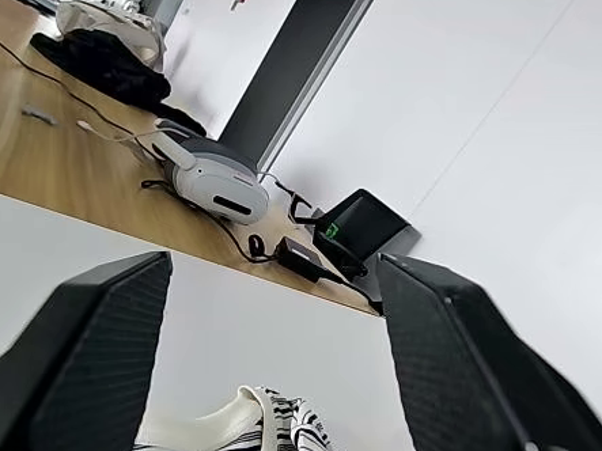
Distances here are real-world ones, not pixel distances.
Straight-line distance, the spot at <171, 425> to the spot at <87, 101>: 829 mm.
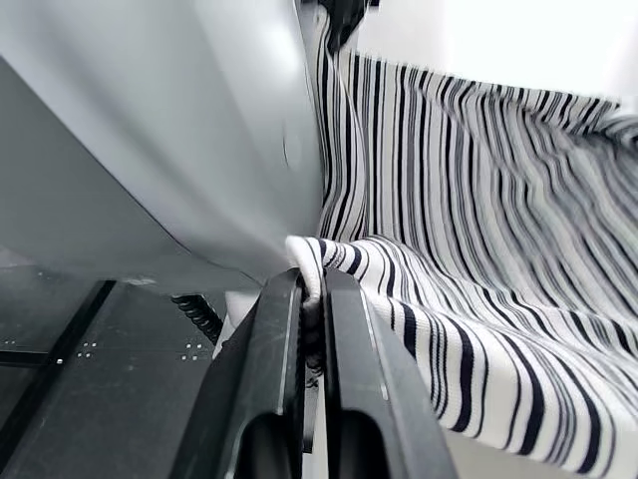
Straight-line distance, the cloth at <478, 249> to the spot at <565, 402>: 129 mm.
